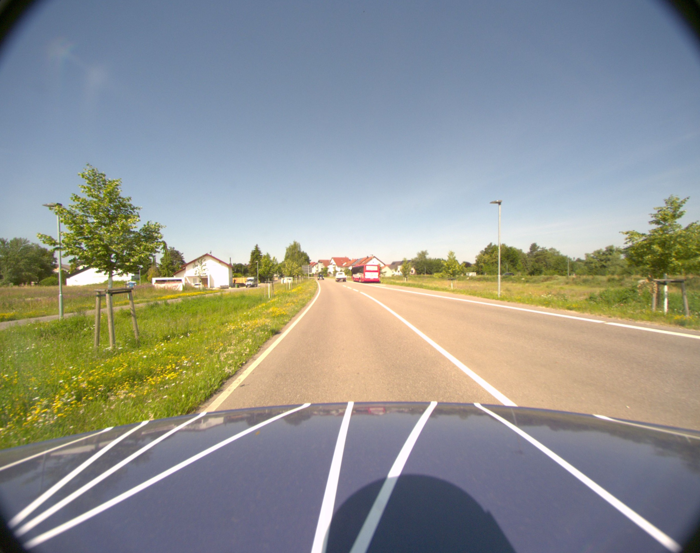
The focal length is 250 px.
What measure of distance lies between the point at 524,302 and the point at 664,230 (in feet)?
15.7

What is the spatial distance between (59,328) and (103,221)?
21.3 ft

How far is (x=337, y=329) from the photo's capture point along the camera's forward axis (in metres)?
7.65

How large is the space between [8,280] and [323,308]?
315ft

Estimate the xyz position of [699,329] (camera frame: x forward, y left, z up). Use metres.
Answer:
(5.93, -8.39, -1.22)

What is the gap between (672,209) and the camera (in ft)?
25.3

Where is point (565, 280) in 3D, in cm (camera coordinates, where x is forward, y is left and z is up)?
(5304, -4617, -22)

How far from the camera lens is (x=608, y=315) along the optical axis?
8.15m

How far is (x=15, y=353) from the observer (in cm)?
687

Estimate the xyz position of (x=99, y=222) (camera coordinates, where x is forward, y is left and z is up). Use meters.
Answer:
(5.79, 5.92, 1.35)

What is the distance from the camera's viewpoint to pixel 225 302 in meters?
19.7

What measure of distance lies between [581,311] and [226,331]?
12462mm

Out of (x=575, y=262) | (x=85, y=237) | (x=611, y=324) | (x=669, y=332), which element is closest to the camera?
(x=85, y=237)

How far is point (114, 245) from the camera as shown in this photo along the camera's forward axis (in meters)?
5.83

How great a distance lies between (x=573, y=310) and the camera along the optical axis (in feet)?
28.7

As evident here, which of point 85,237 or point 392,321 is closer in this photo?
point 85,237

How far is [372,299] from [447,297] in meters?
4.63

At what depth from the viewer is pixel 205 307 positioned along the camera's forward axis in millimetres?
16889

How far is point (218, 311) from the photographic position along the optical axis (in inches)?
602

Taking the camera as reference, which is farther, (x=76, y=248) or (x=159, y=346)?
(x=159, y=346)

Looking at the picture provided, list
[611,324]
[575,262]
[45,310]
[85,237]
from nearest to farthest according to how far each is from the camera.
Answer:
[85,237]
[611,324]
[45,310]
[575,262]

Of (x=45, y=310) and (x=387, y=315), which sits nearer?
(x=387, y=315)

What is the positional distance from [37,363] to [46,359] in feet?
0.59
